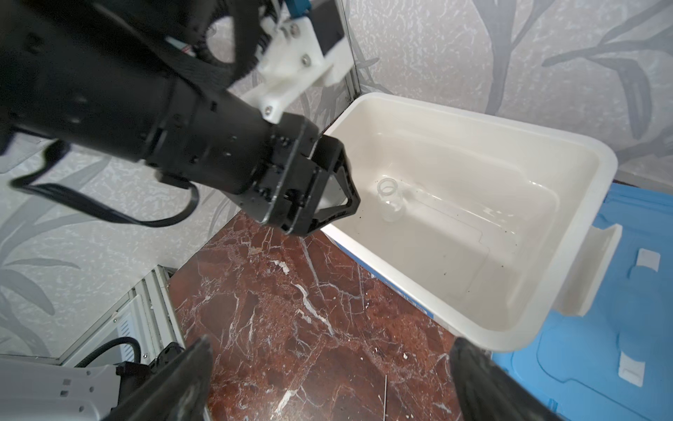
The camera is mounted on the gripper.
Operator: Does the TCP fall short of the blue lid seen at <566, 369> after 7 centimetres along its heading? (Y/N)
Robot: Y
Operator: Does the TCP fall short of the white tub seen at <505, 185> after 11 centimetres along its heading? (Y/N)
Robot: Y
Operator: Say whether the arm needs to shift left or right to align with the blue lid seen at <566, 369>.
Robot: right
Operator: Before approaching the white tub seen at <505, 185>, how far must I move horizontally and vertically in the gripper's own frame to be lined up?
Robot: right 26.1 centimetres and down 3.3 centimetres
